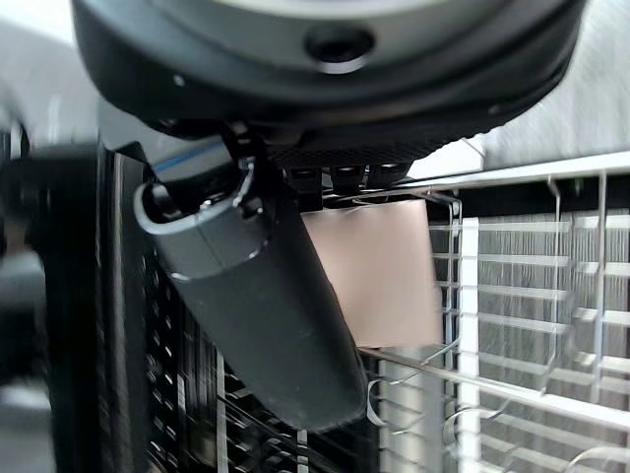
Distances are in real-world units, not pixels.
Question: How far apart, point to point, are the point at <25, 199> and the point at <10, 369>? Reply in plain English.
Answer: approx 2.5 inches

Question: What's the depth to the point at <25, 199>? Reply in plain English.
Answer: It's 4.3 inches away.

Question: Along the camera's optical axis, how much farther is the point at <34, 229> than the point at <226, 337>? Reply in plain English.
Answer: About 1.8 inches further away.

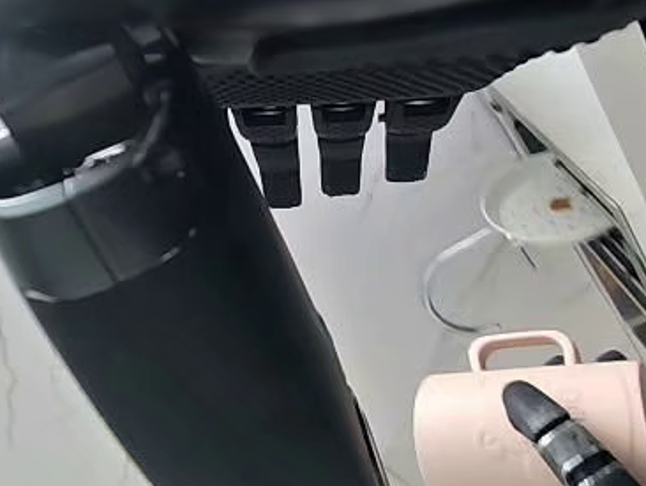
Question: How far apart, point to point, are the point at <233, 327> and the point at <526, 430>? Reply in plain English.
Answer: approx 9.7 inches

Question: What's the depth to the point at <202, 265>? Reply in plain English.
Answer: It's 2.3 inches away.

Question: Along the camera's optical axis, how much farther is the point at <526, 430> than the point at <233, 327>? Reply in plain English.
Answer: About 8.1 inches further away.

